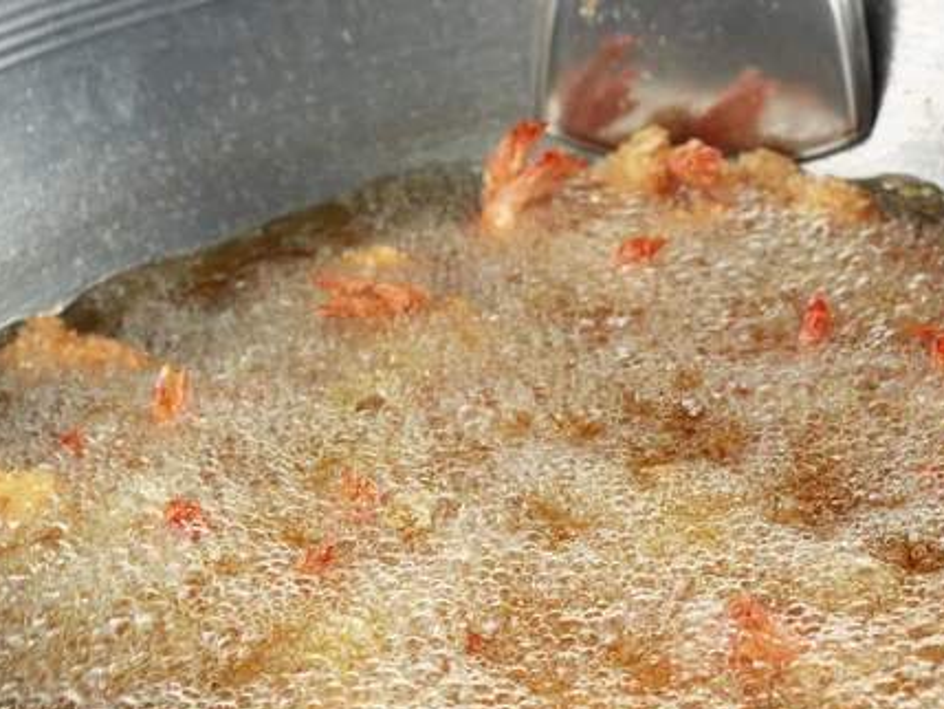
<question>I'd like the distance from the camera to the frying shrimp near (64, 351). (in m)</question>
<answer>Around 0.929 m.</answer>
